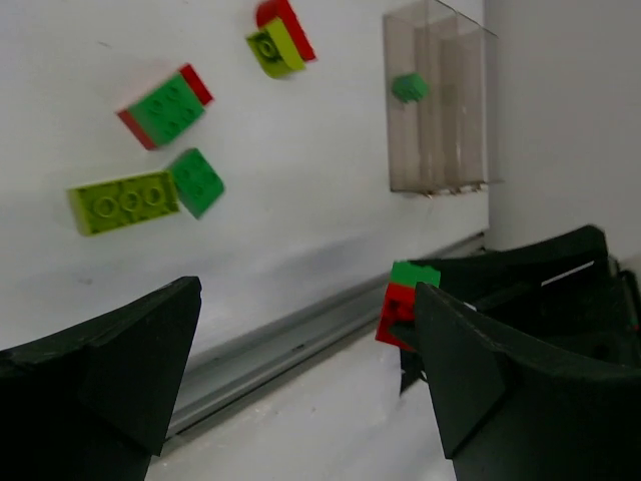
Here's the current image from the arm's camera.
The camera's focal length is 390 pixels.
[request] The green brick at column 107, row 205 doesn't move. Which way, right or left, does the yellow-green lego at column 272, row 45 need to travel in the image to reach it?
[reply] Left.
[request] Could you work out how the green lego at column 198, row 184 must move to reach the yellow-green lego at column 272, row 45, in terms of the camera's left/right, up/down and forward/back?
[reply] 0.051 m right / 0.126 m up / 0.040 m forward.
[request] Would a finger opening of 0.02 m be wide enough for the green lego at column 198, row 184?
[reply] Nope.
